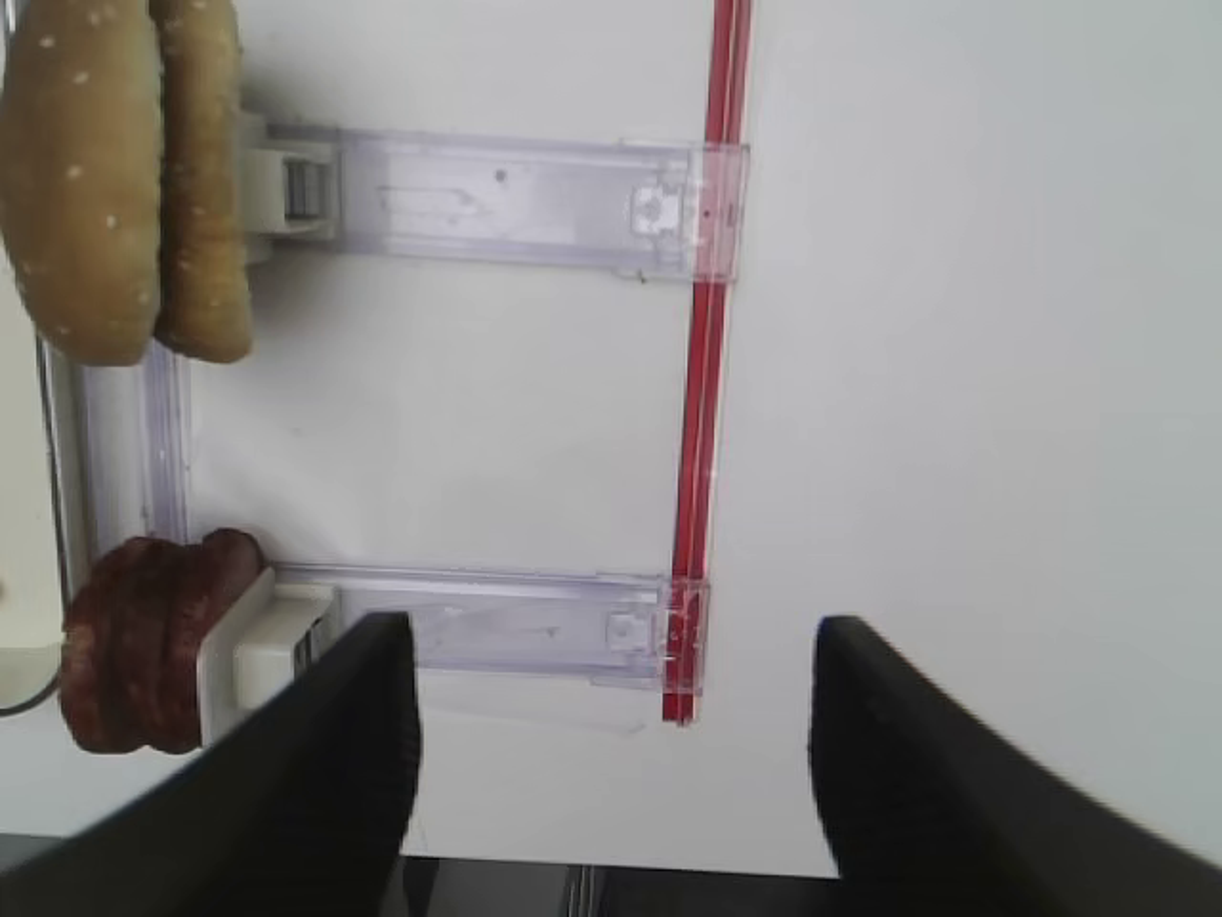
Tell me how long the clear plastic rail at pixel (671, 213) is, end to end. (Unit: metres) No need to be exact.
0.12 metres.
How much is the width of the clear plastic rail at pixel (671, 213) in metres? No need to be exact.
0.03 metres.
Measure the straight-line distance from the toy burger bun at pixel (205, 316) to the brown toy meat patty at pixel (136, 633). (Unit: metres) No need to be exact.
0.09 metres.
